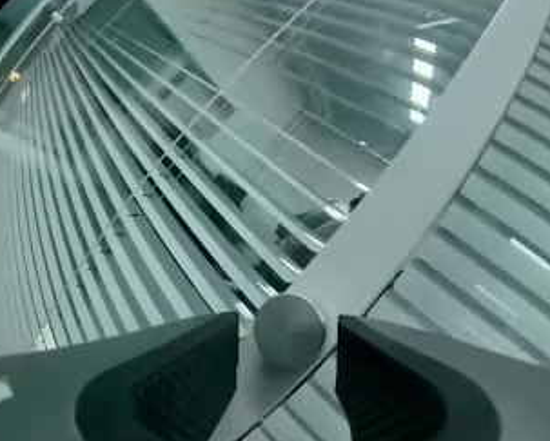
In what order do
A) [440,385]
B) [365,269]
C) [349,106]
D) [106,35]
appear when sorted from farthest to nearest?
1. [106,35]
2. [349,106]
3. [365,269]
4. [440,385]

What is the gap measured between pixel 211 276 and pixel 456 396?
15.9 cm

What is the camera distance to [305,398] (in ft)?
0.47

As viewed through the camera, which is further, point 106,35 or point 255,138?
point 106,35

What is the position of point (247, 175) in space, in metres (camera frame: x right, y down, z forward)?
(-0.020, -0.033, 0.195)

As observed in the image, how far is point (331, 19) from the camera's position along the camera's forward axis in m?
0.21

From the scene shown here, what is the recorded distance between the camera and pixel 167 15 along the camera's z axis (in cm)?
32.5

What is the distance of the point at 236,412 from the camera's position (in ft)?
0.40

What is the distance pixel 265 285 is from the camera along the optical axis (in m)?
0.17

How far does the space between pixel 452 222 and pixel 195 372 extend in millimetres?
143

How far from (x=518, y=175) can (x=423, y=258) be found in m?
0.08

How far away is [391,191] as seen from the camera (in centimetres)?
12.3

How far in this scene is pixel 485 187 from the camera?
5.17 inches

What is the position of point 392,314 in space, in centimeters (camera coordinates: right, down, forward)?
(6.2, 5.2, 13.7)

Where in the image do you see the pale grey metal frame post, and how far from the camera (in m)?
(483, 60), 0.116 m

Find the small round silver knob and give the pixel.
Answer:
[289, 327]

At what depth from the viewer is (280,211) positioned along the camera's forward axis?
17.8 cm

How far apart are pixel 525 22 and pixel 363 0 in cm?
14.5

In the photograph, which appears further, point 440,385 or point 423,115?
point 423,115
